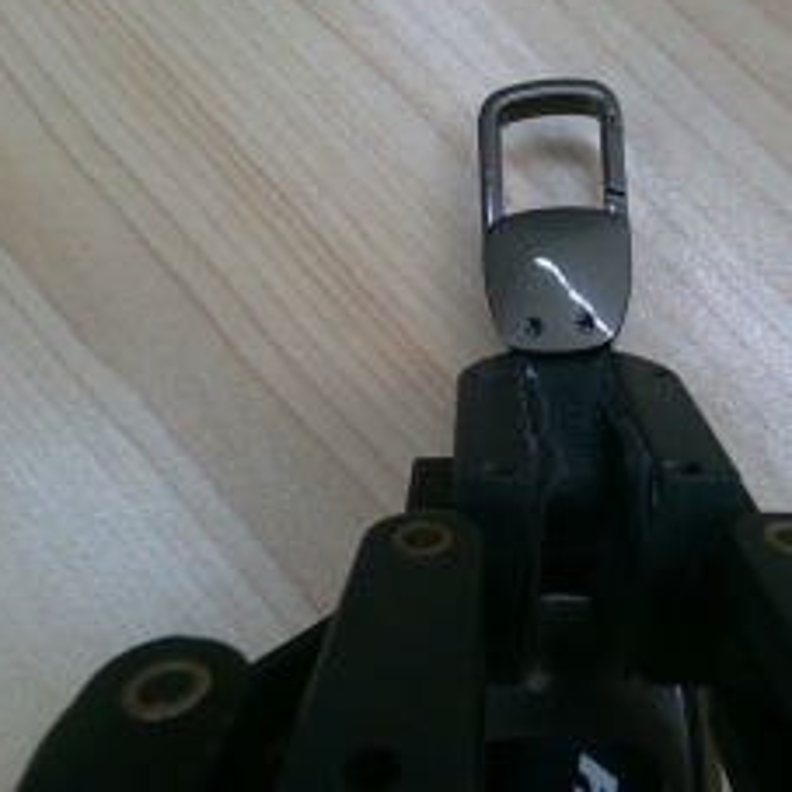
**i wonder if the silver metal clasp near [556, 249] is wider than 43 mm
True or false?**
false

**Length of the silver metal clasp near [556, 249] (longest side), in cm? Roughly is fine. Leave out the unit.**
3

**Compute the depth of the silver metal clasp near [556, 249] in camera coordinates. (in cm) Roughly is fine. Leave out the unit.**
9

